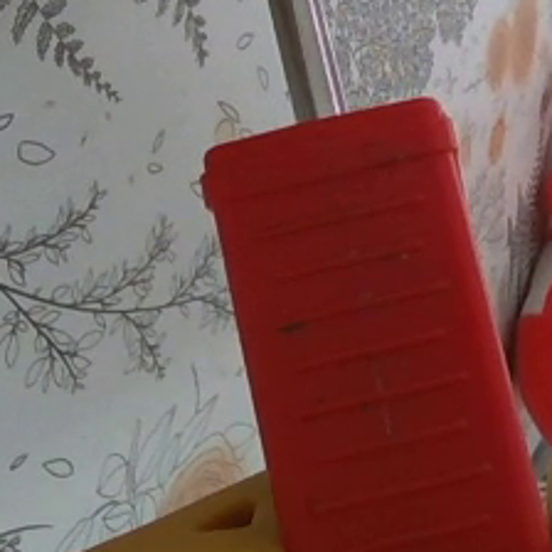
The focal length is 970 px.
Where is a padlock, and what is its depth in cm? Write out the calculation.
Position in the image: (368, 361)
Edges: (226, 254), (465, 204)
Size in pixels = √((465 - 226)² + (254 - 204)²) = 244 px
Actual size ≈ 1.9 cm
Distance from the camera = focal length · actual size / size in pixels = 970 · 1.9 / 244 = 7.6 cm
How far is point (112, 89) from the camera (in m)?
0.18
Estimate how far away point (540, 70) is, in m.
0.48
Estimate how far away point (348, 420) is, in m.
0.07
